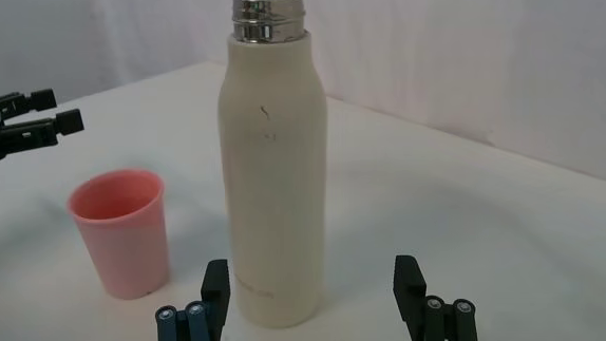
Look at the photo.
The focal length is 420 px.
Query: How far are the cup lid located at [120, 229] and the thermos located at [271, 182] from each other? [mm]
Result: Roughly 121 millimetres in a straight line.
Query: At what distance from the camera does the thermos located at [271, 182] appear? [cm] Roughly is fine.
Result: Depth: 24 centimetres.
